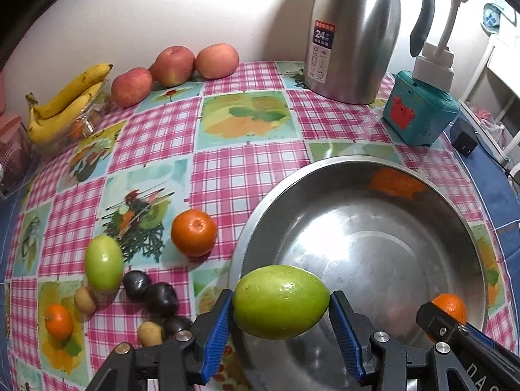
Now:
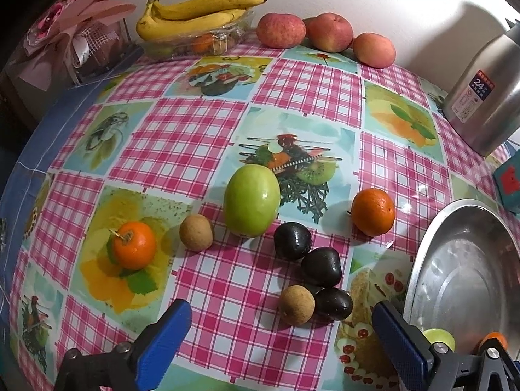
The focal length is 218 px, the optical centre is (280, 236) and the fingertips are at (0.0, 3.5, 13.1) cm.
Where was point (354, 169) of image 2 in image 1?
[185, 196]
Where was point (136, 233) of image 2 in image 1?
[53, 312]
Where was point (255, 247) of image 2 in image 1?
[122, 299]
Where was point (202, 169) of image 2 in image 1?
[84, 249]
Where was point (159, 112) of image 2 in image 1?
[55, 209]
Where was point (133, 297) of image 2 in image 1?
[72, 360]
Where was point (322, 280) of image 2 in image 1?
[161, 312]
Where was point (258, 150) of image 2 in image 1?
[113, 217]
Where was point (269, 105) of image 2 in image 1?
[119, 170]
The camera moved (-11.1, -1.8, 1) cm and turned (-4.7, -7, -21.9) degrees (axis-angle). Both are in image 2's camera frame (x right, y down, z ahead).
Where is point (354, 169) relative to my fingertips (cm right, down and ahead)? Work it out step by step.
In image 1: (185, 196)
Lens distortion: too large to triangulate
Estimated depth ~ 18.4 cm
Right of the camera ~ 6.8 cm
Down from the camera ~ -6.1 cm
Offset = (right, down, depth) - fingertips = (6.8, -6.1, 18.4) - (0.0, 3.5, 13.1) = (6.8, -9.6, 5.3) cm
Would the fingertips close on that exact spot? no
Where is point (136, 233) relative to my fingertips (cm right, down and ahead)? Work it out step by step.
In image 1: (53, 312)
Lens distortion: too large to triangulate
Estimated depth ~ 12.9 cm
Right of the camera ~ -10.2 cm
Down from the camera ~ -0.2 cm
Offset = (right, down, depth) - fingertips = (-10.2, -0.2, 12.9) - (0.0, 3.5, 13.1) = (-10.2, -3.7, -0.2) cm
Would the fingertips close on that exact spot? no
